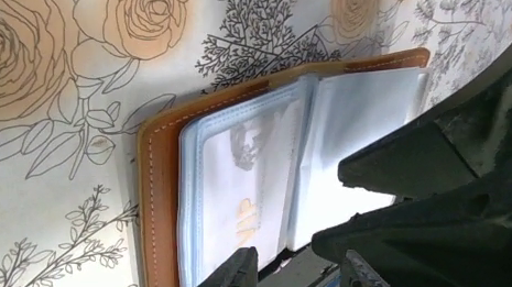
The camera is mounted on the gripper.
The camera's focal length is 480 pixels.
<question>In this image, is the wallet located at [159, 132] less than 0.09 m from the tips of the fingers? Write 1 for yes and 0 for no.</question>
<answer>1</answer>
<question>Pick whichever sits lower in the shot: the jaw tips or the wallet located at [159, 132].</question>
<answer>the jaw tips</answer>
